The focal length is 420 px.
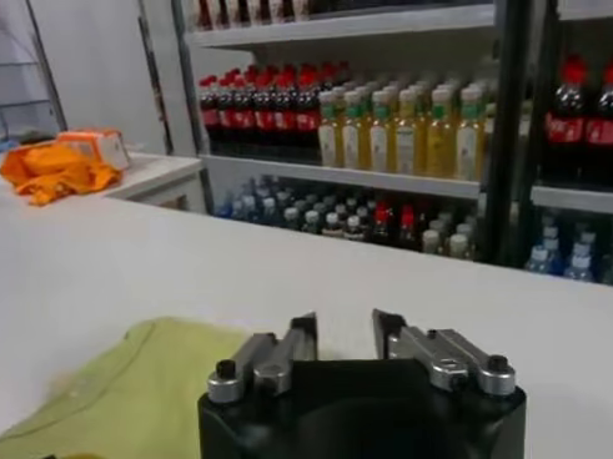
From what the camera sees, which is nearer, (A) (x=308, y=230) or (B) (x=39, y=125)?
(A) (x=308, y=230)

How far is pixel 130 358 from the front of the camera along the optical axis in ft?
1.219

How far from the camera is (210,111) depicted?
129.0 centimetres

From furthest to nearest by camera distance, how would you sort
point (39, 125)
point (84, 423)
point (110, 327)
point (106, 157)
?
point (39, 125) > point (106, 157) > point (110, 327) > point (84, 423)

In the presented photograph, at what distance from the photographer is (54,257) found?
588 millimetres

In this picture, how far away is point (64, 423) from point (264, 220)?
100.3 centimetres

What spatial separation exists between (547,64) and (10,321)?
36.21 inches

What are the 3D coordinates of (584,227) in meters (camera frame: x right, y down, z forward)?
(0.678, -0.005, 0.953)

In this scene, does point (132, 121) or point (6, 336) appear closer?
point (6, 336)

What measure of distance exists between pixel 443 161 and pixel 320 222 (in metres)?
0.416

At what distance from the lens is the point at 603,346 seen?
0.319 metres

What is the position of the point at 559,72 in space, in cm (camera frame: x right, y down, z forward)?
(53.2, -32.9, 82.8)

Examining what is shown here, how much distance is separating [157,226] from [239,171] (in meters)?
0.640

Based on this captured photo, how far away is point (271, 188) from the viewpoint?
1404mm

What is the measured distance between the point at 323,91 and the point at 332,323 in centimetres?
86.1

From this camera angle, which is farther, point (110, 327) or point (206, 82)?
point (206, 82)

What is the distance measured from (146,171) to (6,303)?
55.3cm

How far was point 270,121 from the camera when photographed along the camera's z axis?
3.859ft

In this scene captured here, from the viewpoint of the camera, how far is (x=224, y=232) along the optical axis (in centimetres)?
60.6

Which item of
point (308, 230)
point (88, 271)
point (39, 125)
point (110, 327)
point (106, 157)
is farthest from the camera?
point (39, 125)

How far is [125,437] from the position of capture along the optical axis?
0.969 feet

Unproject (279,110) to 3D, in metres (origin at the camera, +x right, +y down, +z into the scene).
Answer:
(-0.073, -0.327, 1.148)

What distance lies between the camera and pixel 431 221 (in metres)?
1.111
